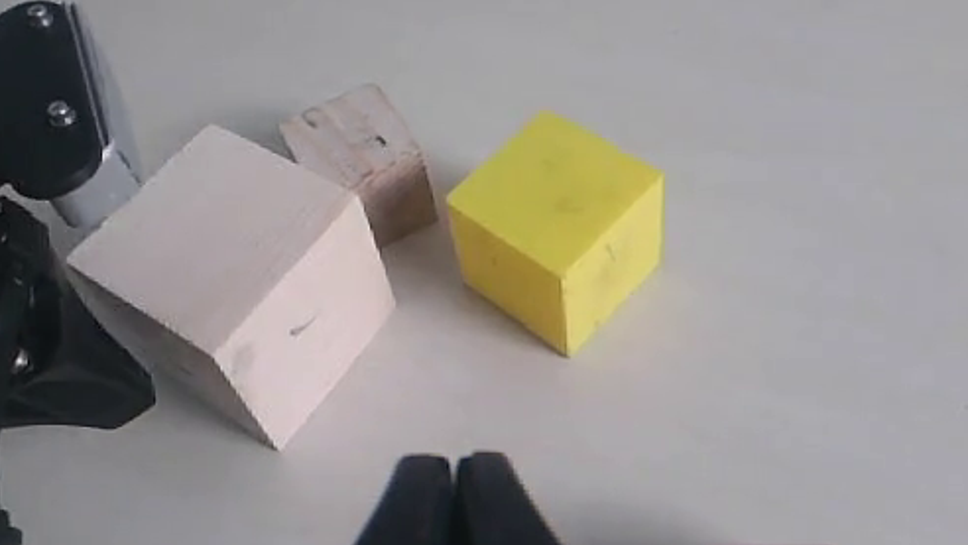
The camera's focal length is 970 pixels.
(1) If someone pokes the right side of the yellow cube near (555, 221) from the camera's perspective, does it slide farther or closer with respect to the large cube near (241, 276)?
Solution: Closer.
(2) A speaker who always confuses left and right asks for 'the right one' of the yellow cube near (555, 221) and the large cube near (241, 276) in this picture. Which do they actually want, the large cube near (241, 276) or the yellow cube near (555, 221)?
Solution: The large cube.
